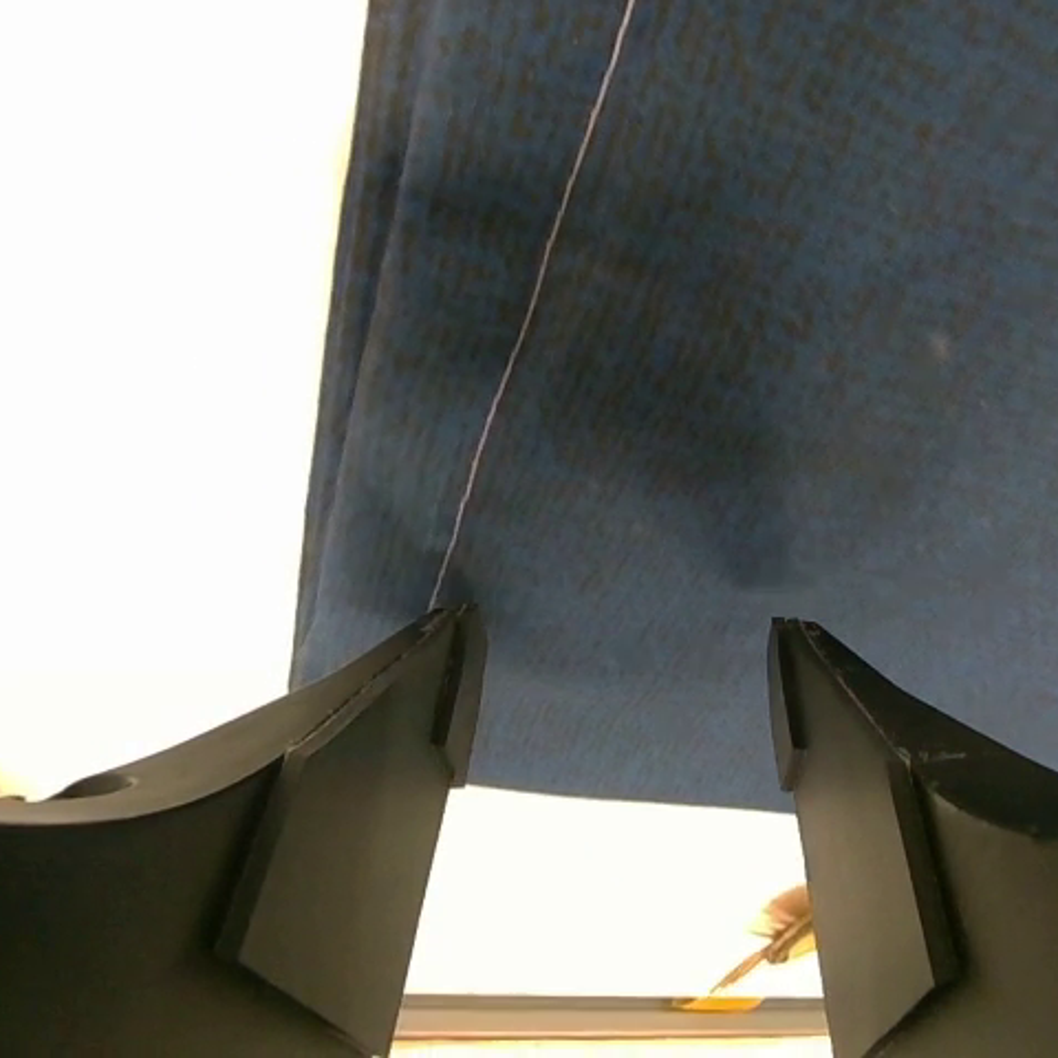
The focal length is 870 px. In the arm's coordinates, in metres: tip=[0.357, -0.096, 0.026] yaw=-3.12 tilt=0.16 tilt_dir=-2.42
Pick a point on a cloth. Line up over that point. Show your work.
Cloth: at (922, 329)
Spot straight below the gripper: (613, 581)
Offset right in the image ≈ 0.046 m
Offset up in the image ≈ 0.050 m
Image right, in the arm's axes = (cos(yaw), sin(yaw)) = (cos(-3.12), sin(-3.12)) = (-1.000, -0.022)
Image up, in the arm's axes = (-sin(yaw), cos(yaw)) = (0.022, -1.000)
Move = offset right × image right + offset up × image up = 0.046 × (-1.000, -0.022) + 0.050 × (0.022, -1.000) = (-0.045, -0.051) m
New position = tip + move = (0.357, -0.096) + (-0.045, -0.051) = (0.312, -0.147) m
Distance to move = √((-0.045)² + (-0.051)²) = 0.068 m
Lined up already (within 0.02 m)? 0.068 ≥ 0.02, so no
